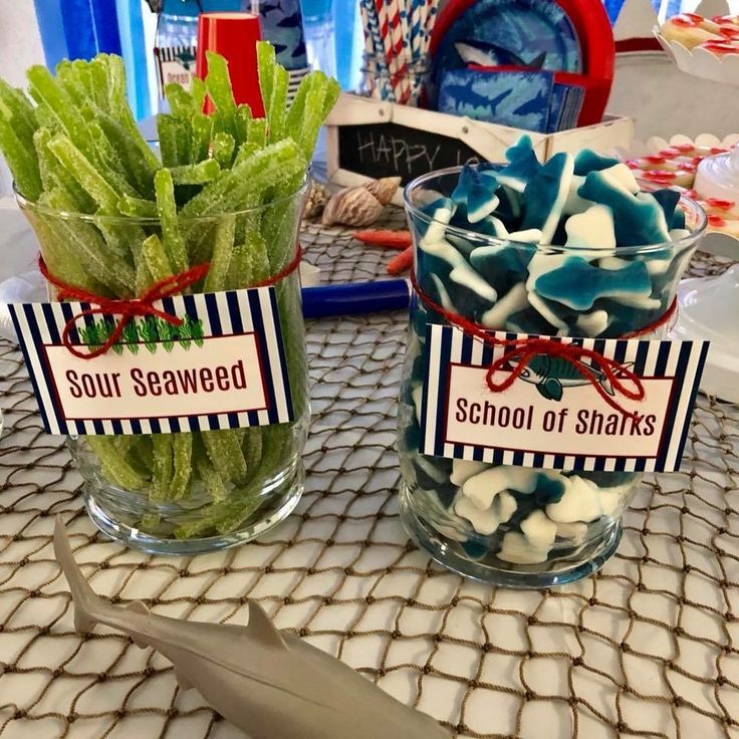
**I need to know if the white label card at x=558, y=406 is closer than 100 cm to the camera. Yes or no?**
Yes.

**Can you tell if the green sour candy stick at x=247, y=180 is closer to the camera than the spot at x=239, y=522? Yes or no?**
Yes.

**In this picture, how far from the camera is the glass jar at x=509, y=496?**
47.3 cm.

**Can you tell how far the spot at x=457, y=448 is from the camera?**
47.1 cm.

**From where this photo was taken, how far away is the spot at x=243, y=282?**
47.1 cm.

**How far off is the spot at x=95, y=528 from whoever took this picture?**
53.5 cm.

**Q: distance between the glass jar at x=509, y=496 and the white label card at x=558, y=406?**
4.2 cm.

